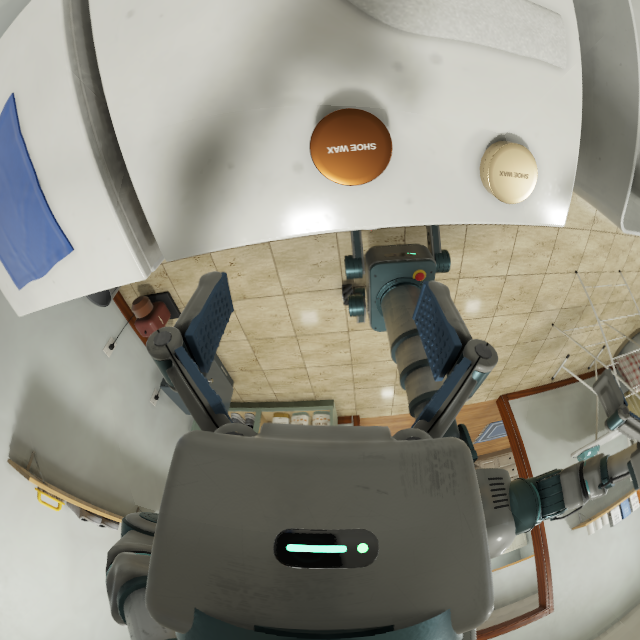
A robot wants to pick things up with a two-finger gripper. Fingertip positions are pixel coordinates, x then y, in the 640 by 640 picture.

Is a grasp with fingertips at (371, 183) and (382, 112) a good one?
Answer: Yes

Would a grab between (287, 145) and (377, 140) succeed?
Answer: No

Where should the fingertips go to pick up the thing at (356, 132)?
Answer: [[313, 168], [386, 122]]

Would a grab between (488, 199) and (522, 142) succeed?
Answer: Yes

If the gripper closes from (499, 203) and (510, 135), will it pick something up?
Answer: Yes

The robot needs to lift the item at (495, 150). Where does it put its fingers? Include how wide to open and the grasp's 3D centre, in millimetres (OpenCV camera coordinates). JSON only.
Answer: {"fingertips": [[494, 202], [517, 138]], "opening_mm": 90, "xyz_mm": [221, -177, 237]}

